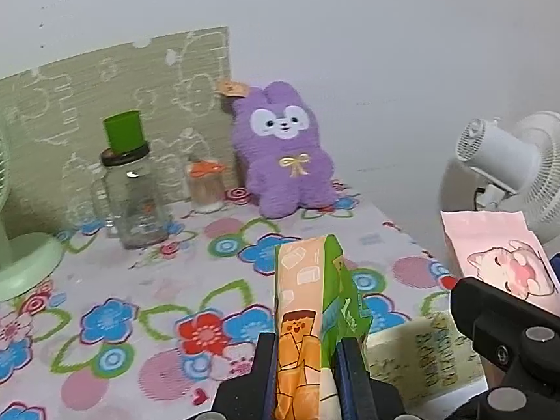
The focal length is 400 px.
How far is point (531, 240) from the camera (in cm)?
13.9
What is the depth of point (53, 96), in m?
0.513
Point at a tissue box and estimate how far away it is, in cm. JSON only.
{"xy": [319, 306], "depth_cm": 11.5}
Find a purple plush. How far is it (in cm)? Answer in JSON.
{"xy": [275, 139], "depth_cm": 57.2}
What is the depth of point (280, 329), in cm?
11.3
